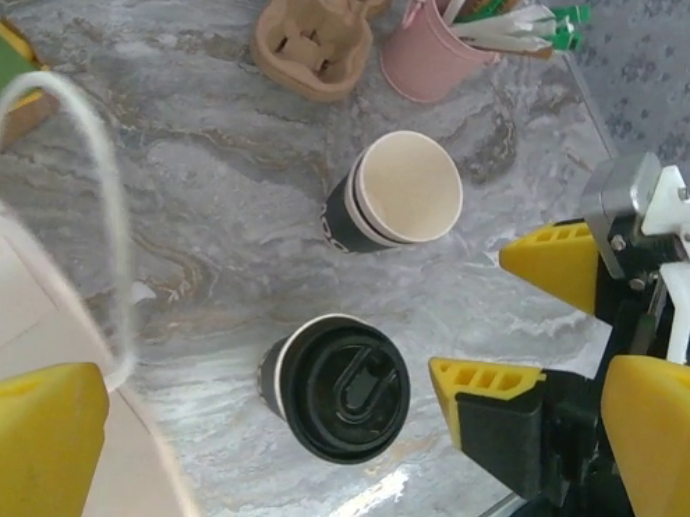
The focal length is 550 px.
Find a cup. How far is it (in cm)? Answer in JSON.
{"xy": [332, 378], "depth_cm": 34.9}
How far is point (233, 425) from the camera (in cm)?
43.6
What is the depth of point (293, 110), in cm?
54.2
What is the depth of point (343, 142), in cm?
55.2
